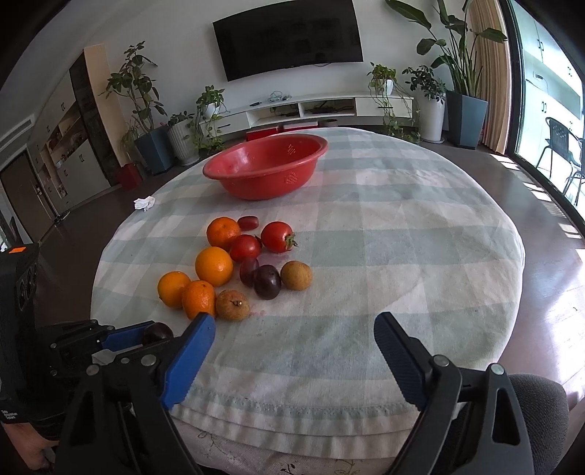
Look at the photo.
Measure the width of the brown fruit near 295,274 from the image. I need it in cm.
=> 2.7cm
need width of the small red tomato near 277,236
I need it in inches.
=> 1.3in
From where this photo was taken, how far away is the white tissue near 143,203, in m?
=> 0.381m
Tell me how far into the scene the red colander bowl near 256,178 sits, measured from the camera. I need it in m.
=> 0.262m
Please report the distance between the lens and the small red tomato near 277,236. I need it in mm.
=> 223mm
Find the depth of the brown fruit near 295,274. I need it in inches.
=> 7.4in
